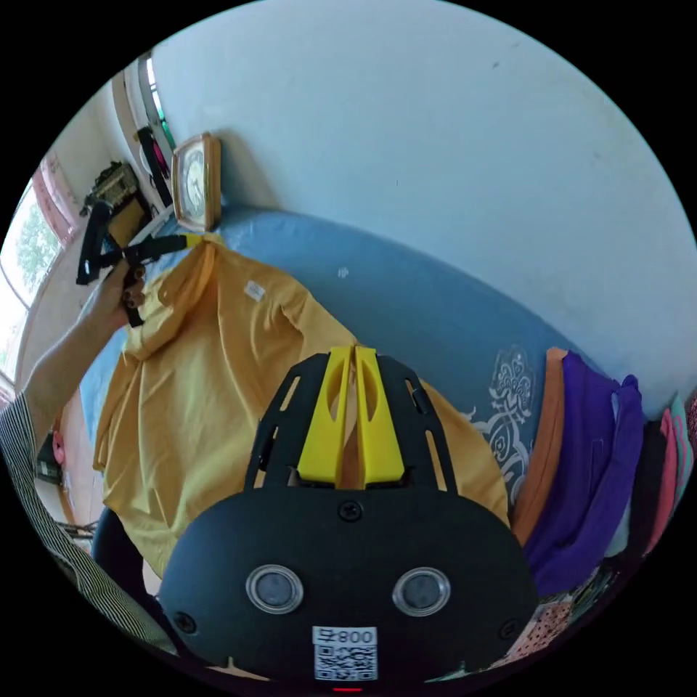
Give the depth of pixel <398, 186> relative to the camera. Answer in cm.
about 34.7 cm
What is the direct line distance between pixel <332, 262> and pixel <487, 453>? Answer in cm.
about 49.0 cm
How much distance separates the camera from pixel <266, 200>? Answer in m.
about 0.563 m
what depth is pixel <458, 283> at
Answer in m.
about 0.410 m
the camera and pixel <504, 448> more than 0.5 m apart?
nope
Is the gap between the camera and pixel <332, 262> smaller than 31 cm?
nope
